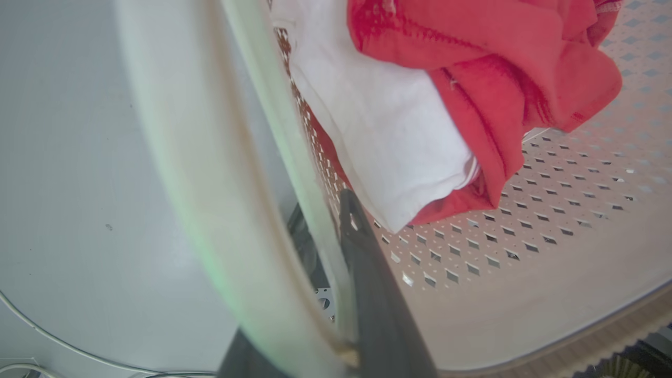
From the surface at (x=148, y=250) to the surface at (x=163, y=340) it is 21.3 cm.
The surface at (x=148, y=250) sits 46.3 cm from the camera.
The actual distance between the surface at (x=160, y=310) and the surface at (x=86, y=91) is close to 41.7 cm.
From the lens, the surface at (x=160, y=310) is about 49.8 cm away.
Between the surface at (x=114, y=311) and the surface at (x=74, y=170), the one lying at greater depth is the surface at (x=114, y=311).
